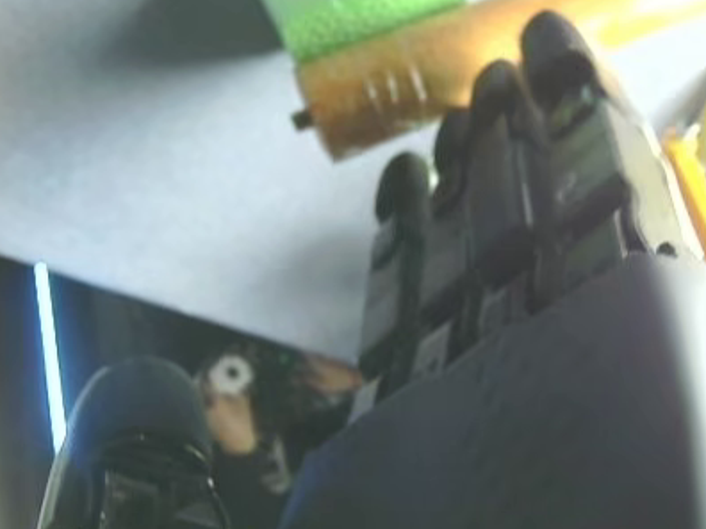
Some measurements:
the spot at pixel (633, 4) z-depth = 17.4 centimeters
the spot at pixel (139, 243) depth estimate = 31.5 centimeters
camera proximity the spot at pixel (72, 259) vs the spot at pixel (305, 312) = the spot at pixel (72, 259)
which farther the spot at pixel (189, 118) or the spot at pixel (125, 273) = the spot at pixel (125, 273)
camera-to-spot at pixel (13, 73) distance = 22.6 centimeters
